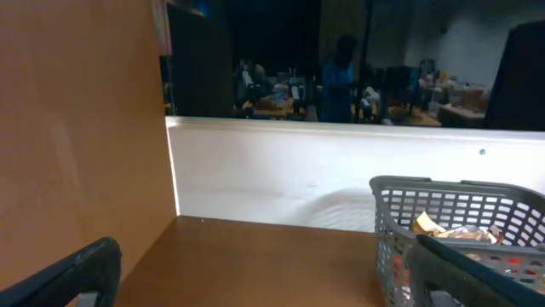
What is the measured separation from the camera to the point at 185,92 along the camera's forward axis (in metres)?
1.00

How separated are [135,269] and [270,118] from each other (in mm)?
911

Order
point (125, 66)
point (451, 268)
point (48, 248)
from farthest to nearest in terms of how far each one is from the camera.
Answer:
point (125, 66), point (48, 248), point (451, 268)

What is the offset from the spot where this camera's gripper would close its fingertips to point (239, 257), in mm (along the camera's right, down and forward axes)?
(-105, 293, 774)

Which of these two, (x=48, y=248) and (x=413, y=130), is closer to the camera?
(x=48, y=248)

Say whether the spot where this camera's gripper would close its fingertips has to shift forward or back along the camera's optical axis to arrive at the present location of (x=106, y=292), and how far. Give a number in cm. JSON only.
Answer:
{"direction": "back", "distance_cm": 2.1}

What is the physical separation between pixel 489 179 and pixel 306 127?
2.014 feet

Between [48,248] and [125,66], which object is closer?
[48,248]

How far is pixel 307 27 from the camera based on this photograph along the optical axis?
878 mm

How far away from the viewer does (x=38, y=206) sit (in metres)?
0.52

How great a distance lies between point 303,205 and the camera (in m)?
1.01

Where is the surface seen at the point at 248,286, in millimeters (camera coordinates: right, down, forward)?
(-69, 365, 764)

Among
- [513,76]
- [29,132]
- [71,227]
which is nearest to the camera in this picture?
[29,132]

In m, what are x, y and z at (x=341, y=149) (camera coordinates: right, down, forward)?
(0.226, -0.015, 0.923)

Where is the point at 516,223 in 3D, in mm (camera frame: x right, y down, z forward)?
(662, 189, 744)

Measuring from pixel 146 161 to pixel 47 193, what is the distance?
33.6 centimetres

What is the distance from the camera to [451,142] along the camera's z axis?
0.87 meters

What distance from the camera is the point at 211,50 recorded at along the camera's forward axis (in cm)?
94.4

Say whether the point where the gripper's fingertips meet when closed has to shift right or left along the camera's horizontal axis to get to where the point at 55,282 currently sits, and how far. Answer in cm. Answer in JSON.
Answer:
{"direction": "left", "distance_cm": 4.8}

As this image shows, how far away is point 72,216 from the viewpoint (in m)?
0.60

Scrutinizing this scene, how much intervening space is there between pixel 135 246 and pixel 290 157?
559 millimetres

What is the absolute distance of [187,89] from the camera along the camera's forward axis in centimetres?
99.3

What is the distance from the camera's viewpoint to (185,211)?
42.78 inches

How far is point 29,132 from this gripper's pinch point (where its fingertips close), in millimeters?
608

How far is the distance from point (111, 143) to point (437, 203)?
0.92 metres

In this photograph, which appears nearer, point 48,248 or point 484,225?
point 48,248

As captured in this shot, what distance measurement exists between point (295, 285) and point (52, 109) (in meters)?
0.71
